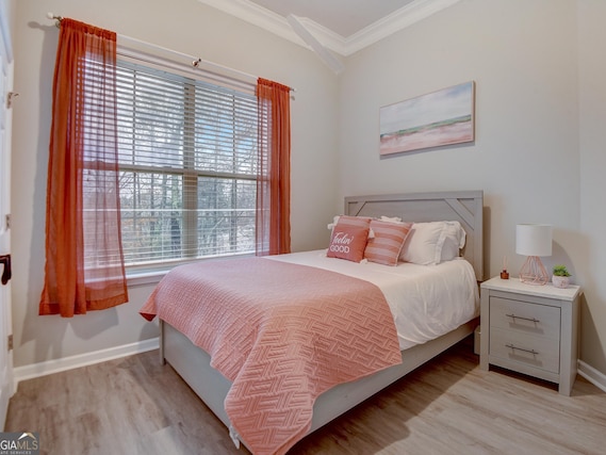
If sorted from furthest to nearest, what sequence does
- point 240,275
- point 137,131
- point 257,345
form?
point 137,131
point 240,275
point 257,345

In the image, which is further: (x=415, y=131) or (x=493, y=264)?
(x=415, y=131)

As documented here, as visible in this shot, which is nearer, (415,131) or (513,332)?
(513,332)

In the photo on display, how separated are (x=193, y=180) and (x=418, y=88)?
235 cm

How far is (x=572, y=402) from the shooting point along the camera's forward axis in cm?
176

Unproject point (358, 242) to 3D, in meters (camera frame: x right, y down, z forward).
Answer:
(0.47, 0.13, 2.62)

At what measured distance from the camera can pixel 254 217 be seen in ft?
10.7

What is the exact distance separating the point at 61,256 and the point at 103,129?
93 cm

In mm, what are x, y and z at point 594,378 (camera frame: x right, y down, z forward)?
(1895, 982, 1955)

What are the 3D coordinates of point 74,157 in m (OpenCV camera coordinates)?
(-1.55, -0.48, 2.15)

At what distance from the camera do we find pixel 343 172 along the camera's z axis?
3.87m

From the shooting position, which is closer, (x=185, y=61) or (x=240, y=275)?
(x=240, y=275)

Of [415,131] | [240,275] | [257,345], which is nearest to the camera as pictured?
[257,345]

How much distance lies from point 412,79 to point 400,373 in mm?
2735

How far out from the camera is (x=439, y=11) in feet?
9.48

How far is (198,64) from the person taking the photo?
2758 mm

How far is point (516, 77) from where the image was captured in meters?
2.41

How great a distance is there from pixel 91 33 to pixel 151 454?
2642 mm

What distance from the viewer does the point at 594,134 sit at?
6.39ft

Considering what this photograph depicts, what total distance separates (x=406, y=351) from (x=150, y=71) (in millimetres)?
2829

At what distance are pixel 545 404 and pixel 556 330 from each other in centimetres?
43

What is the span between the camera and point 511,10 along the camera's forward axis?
2.42 meters

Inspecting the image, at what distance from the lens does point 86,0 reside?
7.46 feet
